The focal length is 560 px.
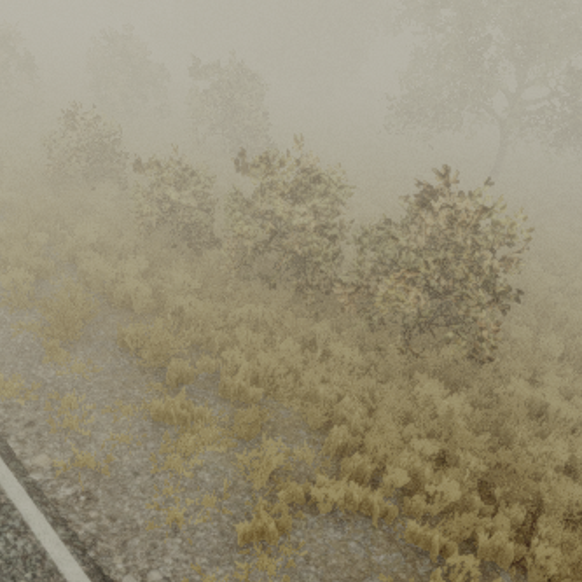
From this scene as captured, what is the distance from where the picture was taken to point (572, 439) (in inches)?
310

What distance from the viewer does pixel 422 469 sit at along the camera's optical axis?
677 centimetres

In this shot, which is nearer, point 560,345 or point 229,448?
point 229,448

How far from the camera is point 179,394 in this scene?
23.8ft

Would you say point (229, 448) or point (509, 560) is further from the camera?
point (229, 448)

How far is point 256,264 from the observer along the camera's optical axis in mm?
12606

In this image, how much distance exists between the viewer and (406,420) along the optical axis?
8.27 metres

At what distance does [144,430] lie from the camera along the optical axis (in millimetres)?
7042

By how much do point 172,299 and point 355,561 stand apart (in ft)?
20.5

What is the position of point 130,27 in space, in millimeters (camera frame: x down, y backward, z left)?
(-10881, -26221, 6814)

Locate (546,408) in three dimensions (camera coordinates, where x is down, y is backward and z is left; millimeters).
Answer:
(1990, -9047, -4259)

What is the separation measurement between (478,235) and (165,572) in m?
6.92

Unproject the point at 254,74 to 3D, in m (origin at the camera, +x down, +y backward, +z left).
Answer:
(-7.36, -21.30, 1.27)

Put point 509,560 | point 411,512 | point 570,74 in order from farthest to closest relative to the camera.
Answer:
point 570,74 > point 411,512 > point 509,560

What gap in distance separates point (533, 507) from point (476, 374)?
311cm

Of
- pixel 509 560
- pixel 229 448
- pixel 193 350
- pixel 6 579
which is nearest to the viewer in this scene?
pixel 6 579

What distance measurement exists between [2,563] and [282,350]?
4817 mm

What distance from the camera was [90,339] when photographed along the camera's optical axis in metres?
8.95

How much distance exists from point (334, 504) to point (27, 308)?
6372 millimetres

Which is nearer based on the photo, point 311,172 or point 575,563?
point 575,563
